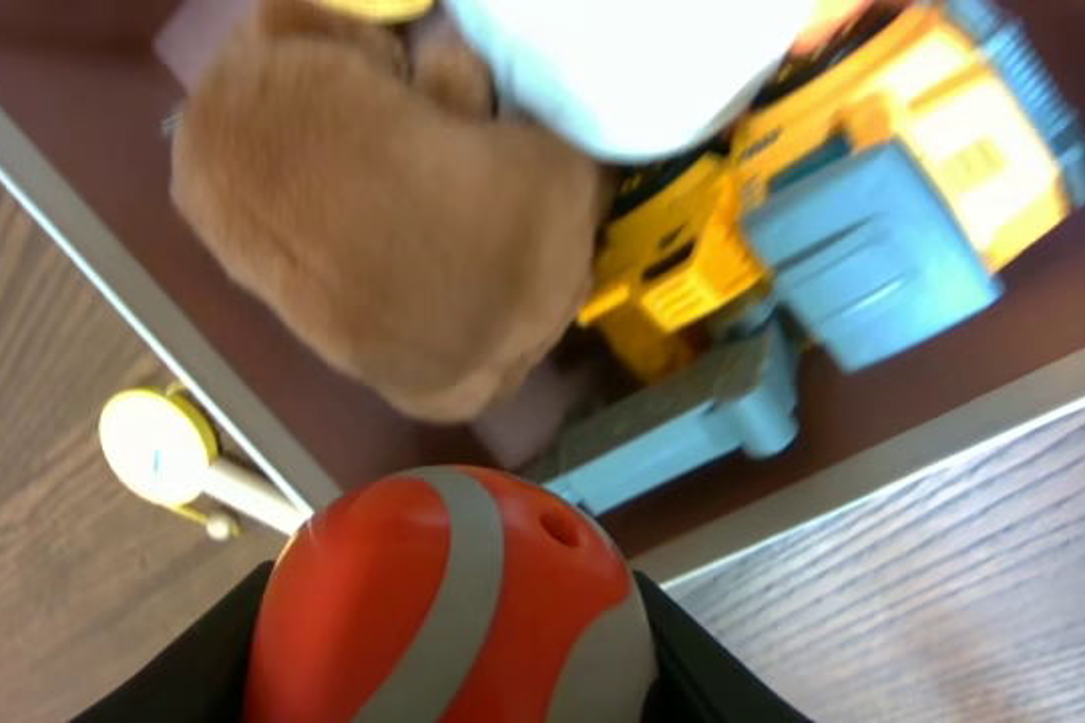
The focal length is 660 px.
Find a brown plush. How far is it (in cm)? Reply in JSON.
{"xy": [396, 209], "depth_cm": 12.9}
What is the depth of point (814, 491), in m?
0.134
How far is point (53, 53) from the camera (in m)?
0.164
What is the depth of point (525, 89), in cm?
13.4
